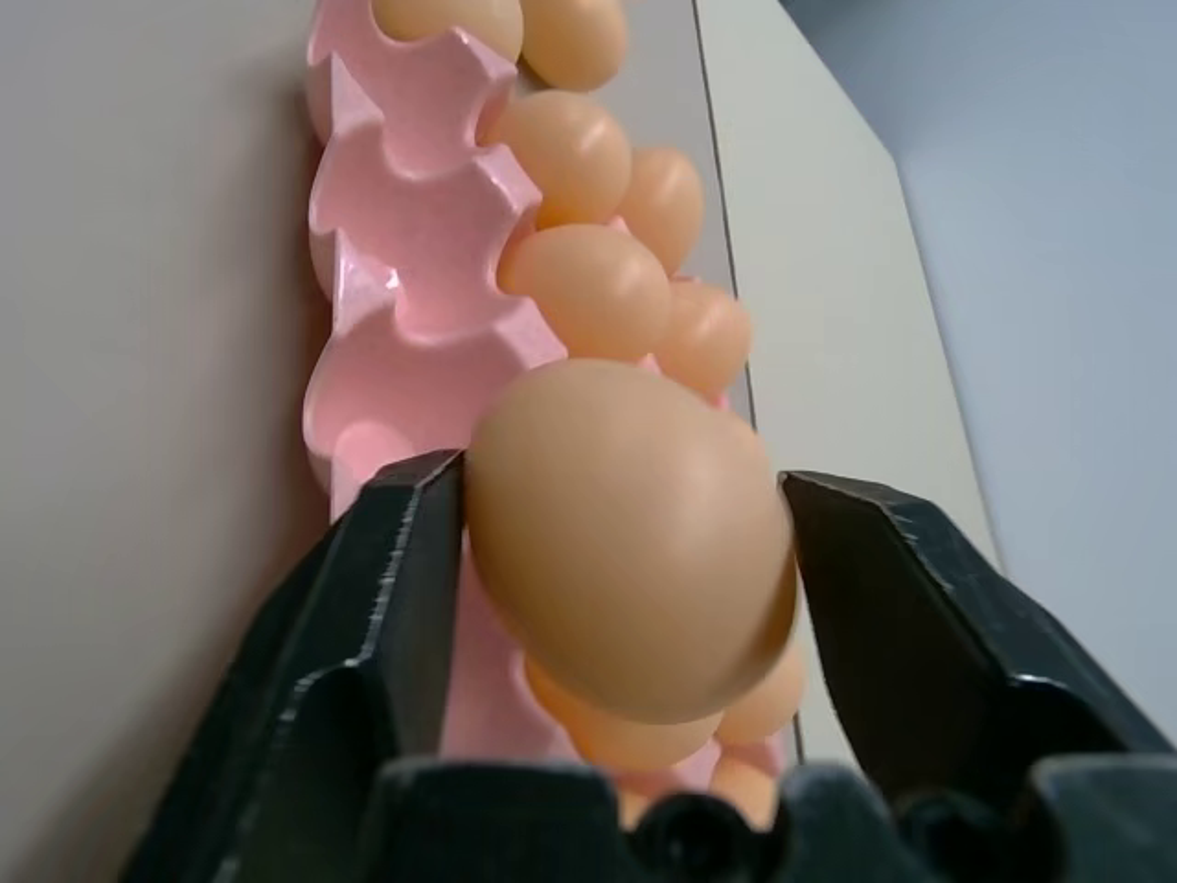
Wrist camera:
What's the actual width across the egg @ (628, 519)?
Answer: 3.9 centimetres
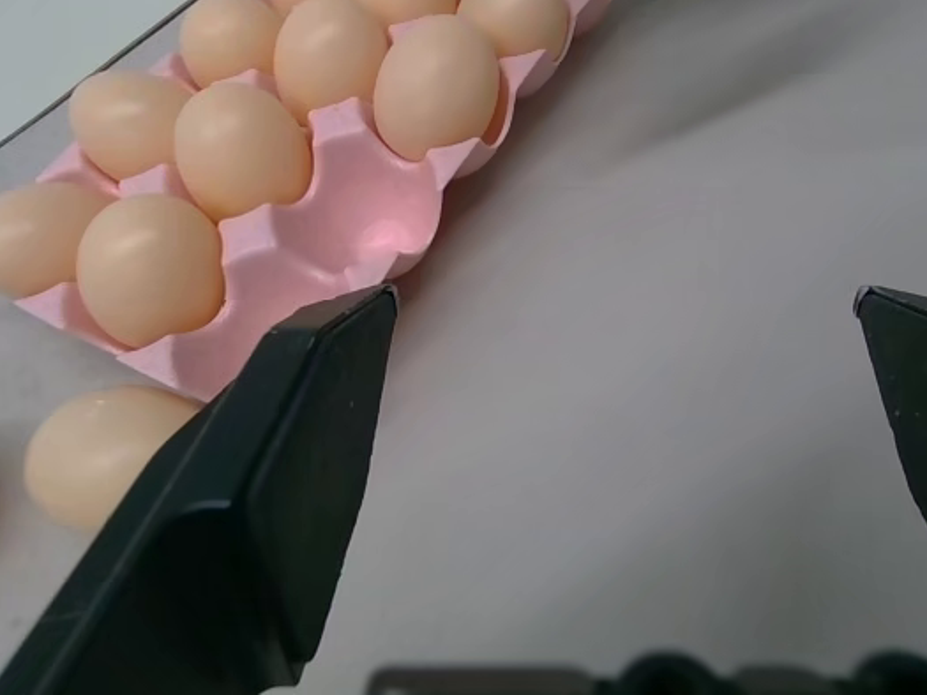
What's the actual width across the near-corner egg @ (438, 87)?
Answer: 4.1 centimetres
